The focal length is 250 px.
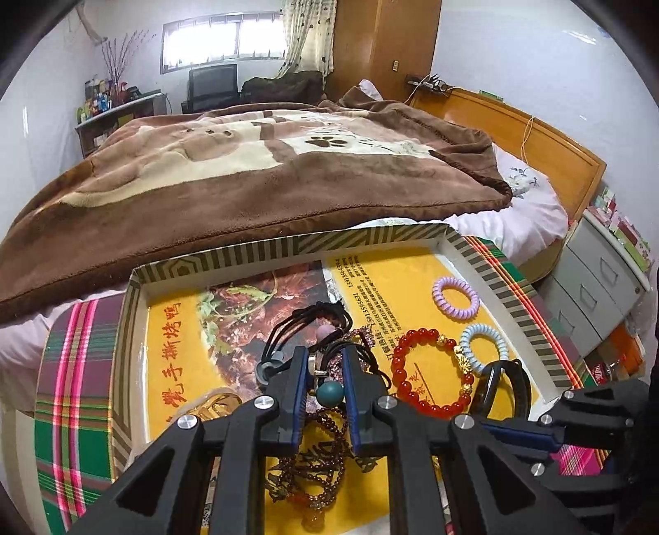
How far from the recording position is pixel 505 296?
0.20m

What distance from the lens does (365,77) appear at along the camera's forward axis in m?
1.33

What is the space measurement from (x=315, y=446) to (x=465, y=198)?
652 millimetres

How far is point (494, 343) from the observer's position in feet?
0.64

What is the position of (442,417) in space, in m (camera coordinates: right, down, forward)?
(0.079, 0.089, 0.145)

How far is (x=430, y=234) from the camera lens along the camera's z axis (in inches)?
10.44

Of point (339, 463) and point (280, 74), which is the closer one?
point (339, 463)

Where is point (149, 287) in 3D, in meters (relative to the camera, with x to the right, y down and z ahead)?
(-0.155, 0.000, 0.182)

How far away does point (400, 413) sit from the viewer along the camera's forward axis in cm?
7.3

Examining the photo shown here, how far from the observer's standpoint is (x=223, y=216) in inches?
13.97

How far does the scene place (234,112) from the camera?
1.09 m

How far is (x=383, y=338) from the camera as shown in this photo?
0.618 ft

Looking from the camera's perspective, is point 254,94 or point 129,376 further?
point 254,94

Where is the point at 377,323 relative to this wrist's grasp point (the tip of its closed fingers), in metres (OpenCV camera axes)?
(0.041, -0.007, 0.067)

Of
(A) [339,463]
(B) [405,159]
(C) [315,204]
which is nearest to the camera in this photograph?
(A) [339,463]

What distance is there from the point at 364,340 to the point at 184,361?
13.2 centimetres

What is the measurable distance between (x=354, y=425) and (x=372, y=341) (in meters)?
0.11

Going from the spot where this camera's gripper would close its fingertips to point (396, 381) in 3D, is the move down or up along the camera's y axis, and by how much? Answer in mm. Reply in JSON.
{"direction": "down", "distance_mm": 29}

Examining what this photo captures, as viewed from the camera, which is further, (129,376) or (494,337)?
(494,337)

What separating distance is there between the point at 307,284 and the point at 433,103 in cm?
190.1

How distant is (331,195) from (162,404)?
1.341 ft

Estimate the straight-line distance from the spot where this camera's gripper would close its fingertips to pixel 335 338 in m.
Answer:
0.03

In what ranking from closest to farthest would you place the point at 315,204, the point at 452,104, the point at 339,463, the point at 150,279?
the point at 339,463
the point at 150,279
the point at 315,204
the point at 452,104

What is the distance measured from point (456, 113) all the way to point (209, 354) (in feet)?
6.08

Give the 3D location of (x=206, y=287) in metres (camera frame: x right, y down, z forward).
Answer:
(-0.107, -0.001, 0.206)

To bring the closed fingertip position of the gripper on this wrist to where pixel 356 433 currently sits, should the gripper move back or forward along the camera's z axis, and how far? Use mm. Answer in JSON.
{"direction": "back", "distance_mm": 61}

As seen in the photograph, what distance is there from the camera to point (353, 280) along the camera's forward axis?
22.9 centimetres
